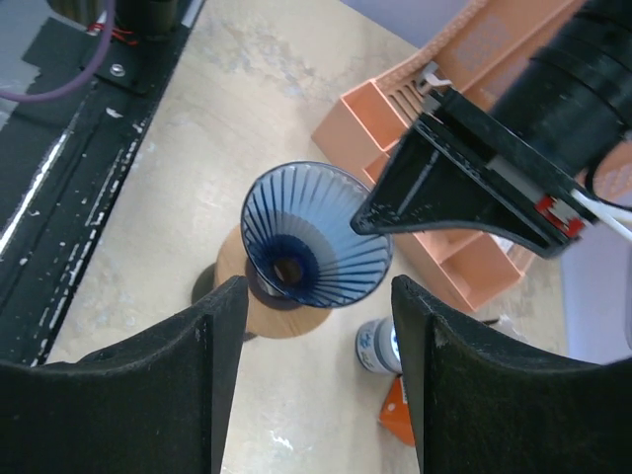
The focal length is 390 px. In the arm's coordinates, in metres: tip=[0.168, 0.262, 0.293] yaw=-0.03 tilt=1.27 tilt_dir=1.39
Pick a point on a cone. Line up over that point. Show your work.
Cone: at (316, 237)
Going straight down, the gripper lands at: (197, 344)
Error right in the image ≈ 0.046 m
Error up in the image ≈ 0.061 m
Image right, in the arm's axes = (cos(yaw), sin(yaw)) = (cos(-0.03), sin(-0.03)) = (1.000, -0.030)
Image up, in the arm's axes = (-sin(yaw), cos(yaw)) = (0.030, 1.000)
Move = error right × image right + error up × image up = 0.046 × (1.000, -0.030) + 0.061 × (0.030, 1.000) = (0.048, 0.060) m
Target = tip + move = (0.168, 0.262) + (0.048, 0.060) = (0.216, 0.322) m
Length of the move = √(0.048² + 0.060²) = 0.077 m
Lined up before moving (within 0.02 m)? 0.077 ≥ 0.02, so no
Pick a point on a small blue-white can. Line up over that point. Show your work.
Small blue-white can: at (380, 346)
Going straight down, the gripper lands at: (197, 344)
Error right in the image ≈ 0.185 m
Error up in the image ≈ 0.001 m
Image right, in the arm's axes = (cos(yaw), sin(yaw)) = (cos(-0.03), sin(-0.03)) = (1.000, -0.030)
Image up, in the arm's axes = (-sin(yaw), cos(yaw)) = (0.030, 1.000)
Move = error right × image right + error up × image up = 0.185 × (1.000, -0.030) + 0.001 × (0.030, 1.000) = (0.185, -0.005) m
Target = tip + move = (0.168, 0.262) + (0.185, -0.005) = (0.353, 0.257) m
Length of the move = √(0.185² + (-0.005)²) = 0.185 m
Lined up before moving (within 0.02 m)? 0.185 ≥ 0.02, so no
